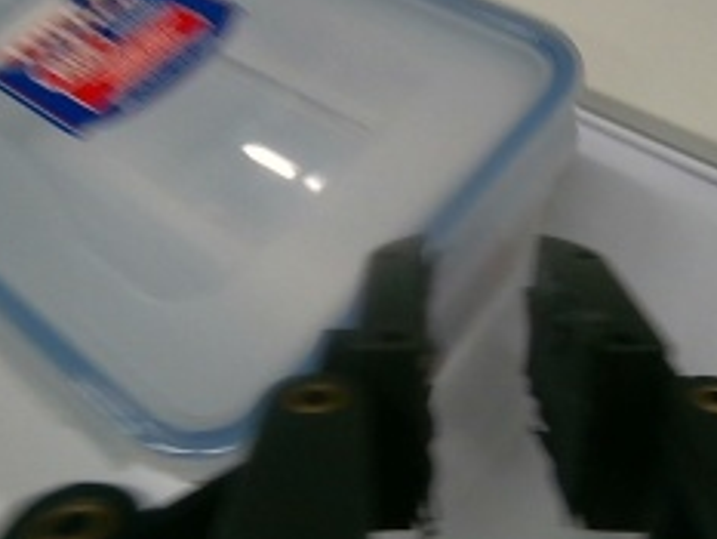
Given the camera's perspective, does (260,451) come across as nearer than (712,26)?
Yes

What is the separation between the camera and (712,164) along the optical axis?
19.4 cm

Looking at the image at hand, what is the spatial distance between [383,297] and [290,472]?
0.033 meters

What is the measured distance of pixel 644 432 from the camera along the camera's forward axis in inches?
2.93

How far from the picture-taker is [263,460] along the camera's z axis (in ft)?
0.207

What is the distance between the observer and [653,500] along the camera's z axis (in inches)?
2.87

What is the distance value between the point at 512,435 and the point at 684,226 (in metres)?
0.083

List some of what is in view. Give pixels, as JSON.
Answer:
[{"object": "container", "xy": [146, 127]}]

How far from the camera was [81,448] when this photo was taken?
0.182m

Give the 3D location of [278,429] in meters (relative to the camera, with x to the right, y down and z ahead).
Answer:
(-0.008, 0.016, 0.068)

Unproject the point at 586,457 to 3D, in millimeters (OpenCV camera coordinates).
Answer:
(27, 22, 77)

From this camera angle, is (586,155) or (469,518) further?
(586,155)

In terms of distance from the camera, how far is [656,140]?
0.202m

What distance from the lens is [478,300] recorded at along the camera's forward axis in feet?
0.582

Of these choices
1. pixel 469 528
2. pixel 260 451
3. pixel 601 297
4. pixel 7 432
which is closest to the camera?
pixel 260 451

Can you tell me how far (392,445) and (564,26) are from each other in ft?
0.630

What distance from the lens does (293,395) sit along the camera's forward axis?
7.4cm

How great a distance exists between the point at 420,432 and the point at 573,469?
1.9 cm
